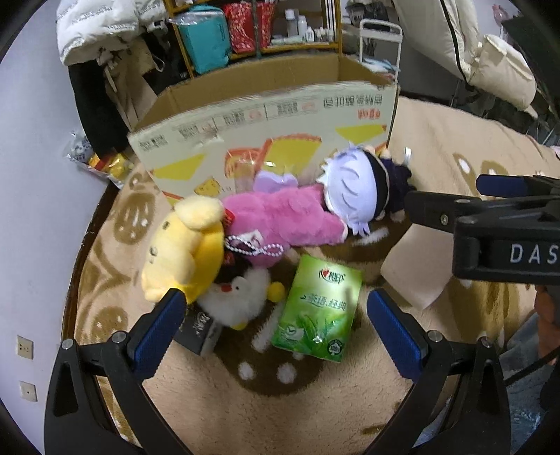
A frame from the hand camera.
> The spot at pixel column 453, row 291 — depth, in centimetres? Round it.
15
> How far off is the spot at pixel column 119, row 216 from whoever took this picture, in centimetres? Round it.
27
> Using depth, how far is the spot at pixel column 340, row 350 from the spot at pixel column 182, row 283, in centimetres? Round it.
11
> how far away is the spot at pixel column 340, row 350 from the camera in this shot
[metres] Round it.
0.13
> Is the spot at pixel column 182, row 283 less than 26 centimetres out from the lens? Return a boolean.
true
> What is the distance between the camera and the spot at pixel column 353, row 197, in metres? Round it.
0.17
